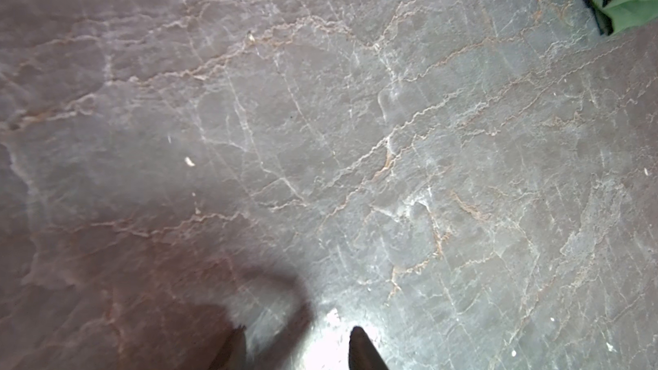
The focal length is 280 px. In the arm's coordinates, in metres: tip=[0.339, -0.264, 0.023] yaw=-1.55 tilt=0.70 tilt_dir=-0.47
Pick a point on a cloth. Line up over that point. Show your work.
Cloth: pixel (616, 4)
Where the gripper would land: (286, 330)
Error right in the image ~ 0.252 m
Error up in the image ~ 0.188 m
Image right, in the arm's axes = (cos(yaw), sin(yaw)) = (cos(-1.55), sin(-1.55)) = (0.021, -1.000)
Image up, in the arm's axes = (-sin(yaw), cos(yaw)) = (1.000, 0.021)
Move = error right * image right + error up * image up = 0.252 * (0.021, -1.000) + 0.188 * (1.000, 0.021) = (0.193, -0.248) m
Target = tip + move = (0.339, -0.264) + (0.193, -0.248) = (0.532, -0.512) m
Distance to move = sqrt(0.193**2 + (-0.248)**2) = 0.314 m
Already lined up (within 0.02 m)? 0.314 >= 0.02, so no
